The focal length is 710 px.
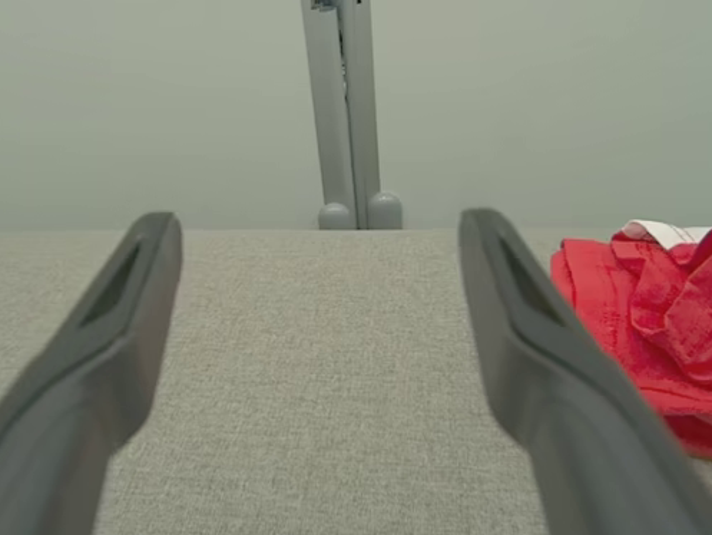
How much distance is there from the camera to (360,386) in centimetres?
34.5

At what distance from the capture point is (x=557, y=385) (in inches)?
3.24

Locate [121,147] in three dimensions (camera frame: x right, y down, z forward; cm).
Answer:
(-26.9, -13.7, 78.7)

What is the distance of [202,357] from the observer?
36.9cm

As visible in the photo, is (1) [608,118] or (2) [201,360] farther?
(1) [608,118]

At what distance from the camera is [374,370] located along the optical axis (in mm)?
354

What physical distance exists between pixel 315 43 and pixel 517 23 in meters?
0.20

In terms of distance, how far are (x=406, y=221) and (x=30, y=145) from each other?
0.45 m

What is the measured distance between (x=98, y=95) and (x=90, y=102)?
0.50 inches

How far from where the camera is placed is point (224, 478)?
0.30 m

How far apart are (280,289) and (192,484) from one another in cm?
14.9

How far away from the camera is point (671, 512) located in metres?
0.07

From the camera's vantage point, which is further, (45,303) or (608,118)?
(608,118)

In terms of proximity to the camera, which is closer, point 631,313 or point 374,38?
point 631,313

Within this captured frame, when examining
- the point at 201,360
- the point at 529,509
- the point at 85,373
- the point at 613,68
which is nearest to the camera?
the point at 85,373

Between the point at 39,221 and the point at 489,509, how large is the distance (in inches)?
28.55

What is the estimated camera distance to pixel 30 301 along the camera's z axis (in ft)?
1.42

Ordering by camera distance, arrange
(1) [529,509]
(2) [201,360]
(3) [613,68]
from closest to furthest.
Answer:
(1) [529,509]
(2) [201,360]
(3) [613,68]

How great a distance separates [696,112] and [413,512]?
598 millimetres

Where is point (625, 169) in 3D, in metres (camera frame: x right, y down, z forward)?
(0.283, -0.103, 0.764)

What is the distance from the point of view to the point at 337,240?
0.49 metres

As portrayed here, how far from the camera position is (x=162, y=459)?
313mm

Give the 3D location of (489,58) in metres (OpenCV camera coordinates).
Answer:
(0.136, -0.212, 0.715)
